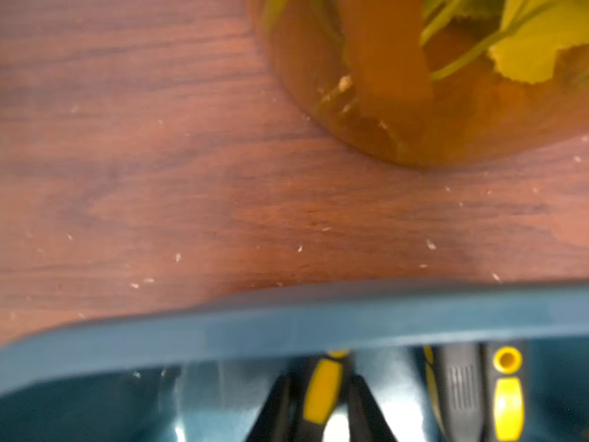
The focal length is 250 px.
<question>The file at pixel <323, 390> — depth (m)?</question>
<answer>0.077</answer>
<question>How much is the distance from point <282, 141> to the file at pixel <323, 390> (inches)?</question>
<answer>3.2</answer>
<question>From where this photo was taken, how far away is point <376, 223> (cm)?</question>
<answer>9.2</answer>
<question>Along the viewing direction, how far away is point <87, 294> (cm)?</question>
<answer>10.4</answer>
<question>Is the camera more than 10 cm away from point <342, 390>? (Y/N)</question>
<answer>N</answer>
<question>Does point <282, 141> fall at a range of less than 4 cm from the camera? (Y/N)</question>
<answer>N</answer>
